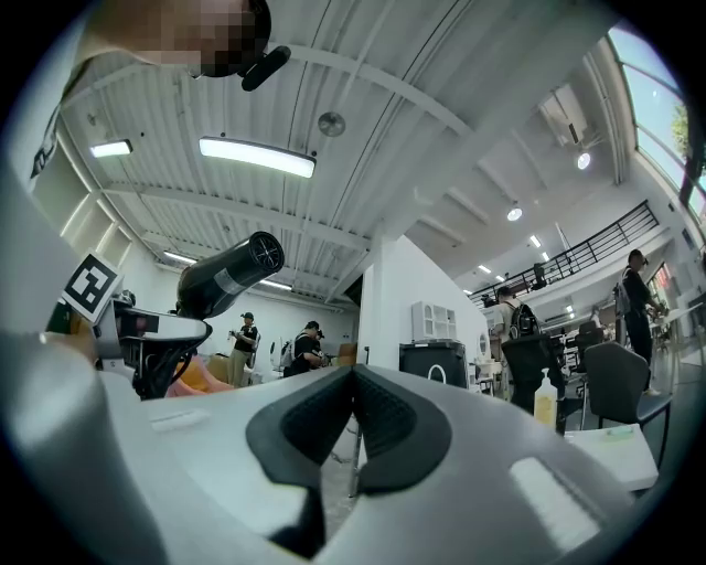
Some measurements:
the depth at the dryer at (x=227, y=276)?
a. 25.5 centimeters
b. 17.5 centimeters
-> b
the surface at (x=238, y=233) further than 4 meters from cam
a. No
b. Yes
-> a
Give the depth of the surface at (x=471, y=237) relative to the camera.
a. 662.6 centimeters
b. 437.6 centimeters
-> a
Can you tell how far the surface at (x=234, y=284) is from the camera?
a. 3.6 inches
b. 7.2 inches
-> b
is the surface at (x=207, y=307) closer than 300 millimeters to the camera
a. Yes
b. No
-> a
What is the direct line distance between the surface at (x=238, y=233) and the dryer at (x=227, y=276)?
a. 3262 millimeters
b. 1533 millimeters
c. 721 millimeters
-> a
